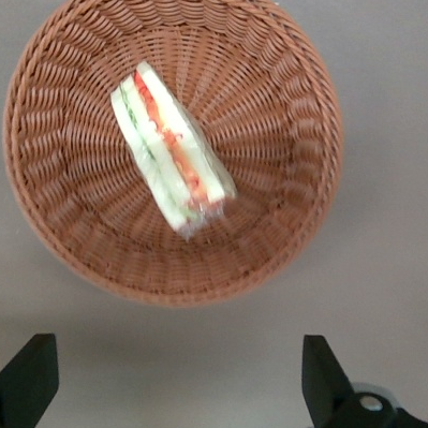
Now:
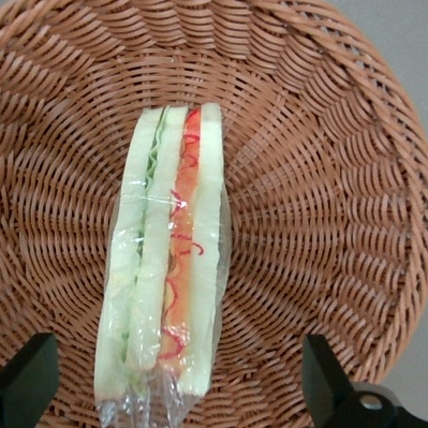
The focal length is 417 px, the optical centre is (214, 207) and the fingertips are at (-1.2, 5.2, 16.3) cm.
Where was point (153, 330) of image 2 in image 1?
[180, 184]
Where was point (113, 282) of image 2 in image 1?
[148, 179]
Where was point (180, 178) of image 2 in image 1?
[149, 110]
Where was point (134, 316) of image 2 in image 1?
[168, 184]
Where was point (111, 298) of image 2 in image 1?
[153, 186]
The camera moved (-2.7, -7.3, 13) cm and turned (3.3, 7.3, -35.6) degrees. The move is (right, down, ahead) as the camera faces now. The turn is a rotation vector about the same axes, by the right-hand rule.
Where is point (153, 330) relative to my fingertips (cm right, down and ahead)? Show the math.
Match in image 1: (180, 184)
Lens distortion: small
Without the rotation = (180, 184) rotated by (-3.3, -7.3, 35.6) degrees = (142, 175)
Disparity in y = 175 - 330 = -155 px
Pixels from centre = 175 - 207 = -32 px
Depth = (focal length × move down - pixels from centre × move ahead) / disparity = (417 × (-7.3) - (-32) × 13) / (-155) = (-3044.1 - (-416)) / (-155) = -2628.1 / (-155) = 17.0 cm
Right of the camera = (x - centre x) × depth / focal length = (153 - 214) × 17.0 / 417 = -2.5 cm
Down from the camera = (y - centre y) × depth / focal length = (330 - 207) × 17.0 / 417 = 5.0 cm
From the fingertips = (right, down, depth) - fingertips = (-2.5, 5.0, 17.0) - (-1.2, 5.2, 16.3) = (-1.3, -0.2, 0.7) cm
Would the fingertips close on that exact spot? maybe
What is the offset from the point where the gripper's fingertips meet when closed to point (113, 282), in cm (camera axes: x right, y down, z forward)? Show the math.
Match in image 1: (148, 179)
Lens distortion: small
Without the rotation = (148, 179) rotated by (-3.3, -7.3, 35.6) degrees = (118, 151)
Disparity in y = 151 - 282 = -131 px
Pixels from centre = 151 - 207 = -56 px
Depth = (focal length × move down - pixels from centre × move ahead) / disparity = (417 × (-7.3) - (-56) × 13) / (-131) = (-3044.1 - (-728)) / (-131) = -2316.1 / (-131) = 17.7 cm
Right of the camera = (x - centre x) × depth / focal length = (113 - 214) × 17.7 / 417 = -4.3 cm
Down from the camera = (y - centre y) × depth / focal length = (282 - 207) × 17.7 / 417 = 3.2 cm
From the fingertips = (right, down, depth) - fingertips = (-4.3, 3.2, 17.7) - (-1.2, 5.2, 16.3) = (-3.1, -2.0, 1.4) cm
Would the fingertips close on that exact spot? no
